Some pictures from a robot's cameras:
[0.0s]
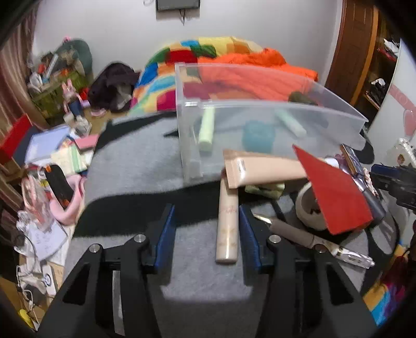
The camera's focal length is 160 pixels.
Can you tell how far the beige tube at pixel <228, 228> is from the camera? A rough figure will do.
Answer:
0.10 m
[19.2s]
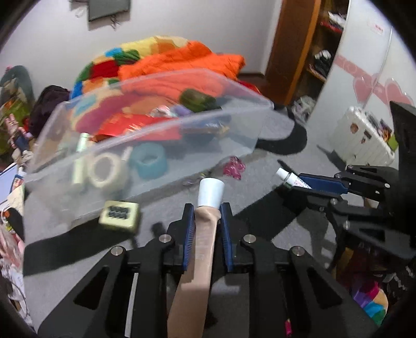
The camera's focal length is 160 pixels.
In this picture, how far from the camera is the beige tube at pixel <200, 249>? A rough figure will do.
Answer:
0.09 m
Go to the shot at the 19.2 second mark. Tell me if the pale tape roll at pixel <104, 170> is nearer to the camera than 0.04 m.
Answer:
No
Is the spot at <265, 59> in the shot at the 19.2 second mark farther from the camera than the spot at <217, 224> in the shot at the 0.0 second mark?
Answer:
Yes
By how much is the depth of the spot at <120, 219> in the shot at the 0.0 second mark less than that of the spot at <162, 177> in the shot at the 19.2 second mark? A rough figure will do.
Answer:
0.04 m
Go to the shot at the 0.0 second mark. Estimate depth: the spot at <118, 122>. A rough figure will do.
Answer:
0.21 m
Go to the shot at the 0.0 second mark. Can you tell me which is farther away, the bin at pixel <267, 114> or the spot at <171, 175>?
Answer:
The spot at <171, 175>
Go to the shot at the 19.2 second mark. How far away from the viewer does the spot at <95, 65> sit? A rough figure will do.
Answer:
0.51 m
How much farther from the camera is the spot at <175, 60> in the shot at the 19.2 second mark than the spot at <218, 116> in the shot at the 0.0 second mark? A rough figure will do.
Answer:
0.40 m
